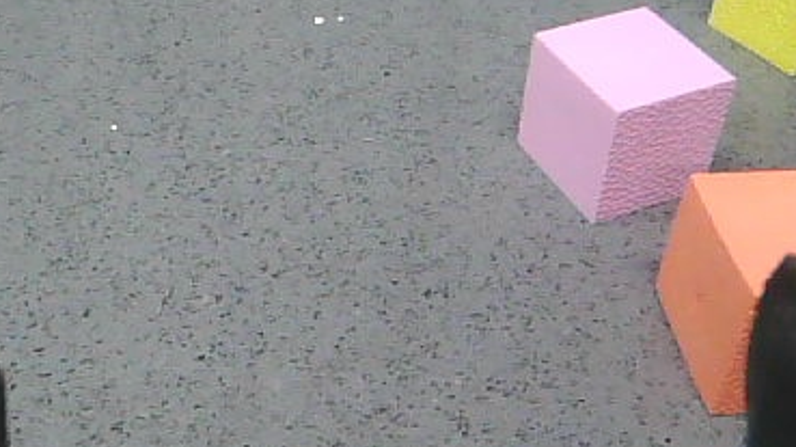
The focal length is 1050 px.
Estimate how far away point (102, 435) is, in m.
0.35
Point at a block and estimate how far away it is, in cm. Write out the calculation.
Position in the image: (626, 104)
Edges: (551, 176), (682, 35)
Size in the image = √((682 - 551)² + (176 - 35)²) = 192 px
Real size ≈ 8.2 cm
Distance = focal length · real size / size in the image = 1050 · 8.2 / 192 = 44.8 cm
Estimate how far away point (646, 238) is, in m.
0.44
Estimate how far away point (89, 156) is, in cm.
46.5
